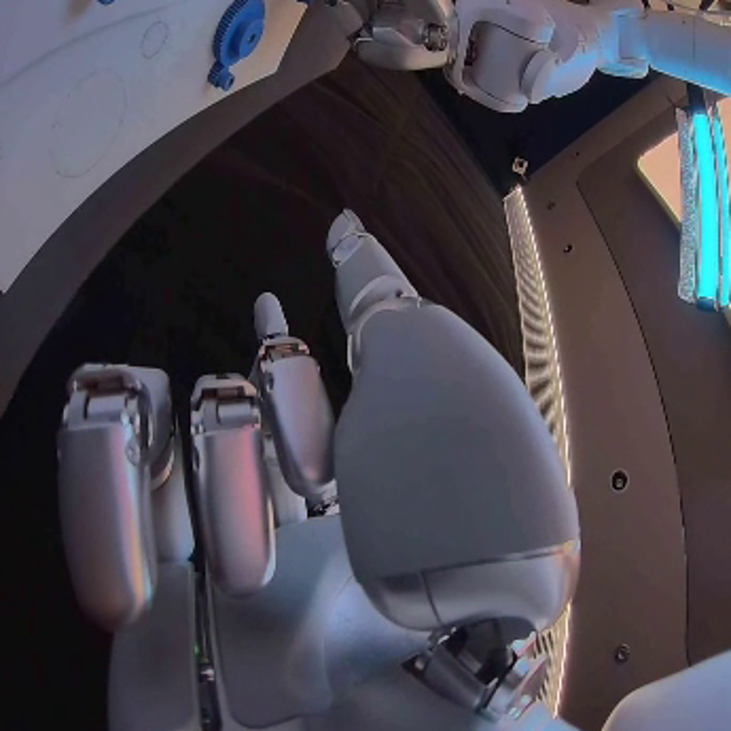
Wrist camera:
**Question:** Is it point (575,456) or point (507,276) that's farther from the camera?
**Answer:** Point (507,276), it's more distant.

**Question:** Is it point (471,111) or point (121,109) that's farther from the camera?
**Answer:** Point (471,111), it's more distant.

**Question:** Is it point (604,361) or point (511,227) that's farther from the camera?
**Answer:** Point (511,227), it's more distant.

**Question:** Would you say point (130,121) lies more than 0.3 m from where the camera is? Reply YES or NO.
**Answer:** NO

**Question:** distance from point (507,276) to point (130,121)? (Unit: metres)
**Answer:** About 2.3 m.

